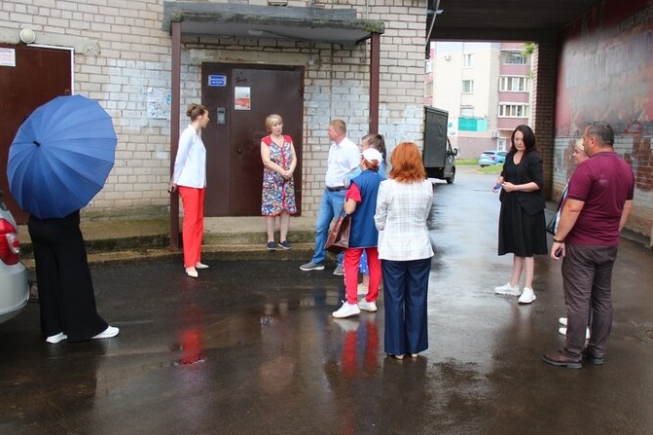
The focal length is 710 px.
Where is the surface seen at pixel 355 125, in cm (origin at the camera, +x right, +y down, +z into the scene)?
(42, -133, 1024)

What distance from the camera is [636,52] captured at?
1257 cm

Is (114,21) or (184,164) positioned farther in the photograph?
(114,21)

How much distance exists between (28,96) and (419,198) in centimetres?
605

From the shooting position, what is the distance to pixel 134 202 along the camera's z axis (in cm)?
985

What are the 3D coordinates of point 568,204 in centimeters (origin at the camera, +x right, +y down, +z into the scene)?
(174, -9, 506)

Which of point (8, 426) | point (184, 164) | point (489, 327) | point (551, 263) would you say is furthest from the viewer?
point (551, 263)

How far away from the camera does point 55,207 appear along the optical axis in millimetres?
5300

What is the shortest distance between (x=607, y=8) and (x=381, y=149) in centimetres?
973

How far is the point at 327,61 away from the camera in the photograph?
33.4 feet

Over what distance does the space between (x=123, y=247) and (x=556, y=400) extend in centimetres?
589

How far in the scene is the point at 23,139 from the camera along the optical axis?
5.30m

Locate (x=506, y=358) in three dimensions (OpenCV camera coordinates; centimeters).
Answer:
(140, 109, 544)

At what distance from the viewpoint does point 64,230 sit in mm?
5498

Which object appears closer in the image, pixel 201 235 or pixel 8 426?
pixel 8 426

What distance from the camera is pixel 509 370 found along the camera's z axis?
5.17m

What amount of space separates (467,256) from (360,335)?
414cm

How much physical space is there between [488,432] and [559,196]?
47.1 ft

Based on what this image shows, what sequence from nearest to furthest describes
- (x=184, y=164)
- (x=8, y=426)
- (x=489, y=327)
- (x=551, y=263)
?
1. (x=8, y=426)
2. (x=489, y=327)
3. (x=184, y=164)
4. (x=551, y=263)

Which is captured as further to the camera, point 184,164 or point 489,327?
point 184,164

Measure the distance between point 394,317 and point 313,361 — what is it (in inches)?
27.3

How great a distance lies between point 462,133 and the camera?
66.0 meters

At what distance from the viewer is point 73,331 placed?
566cm
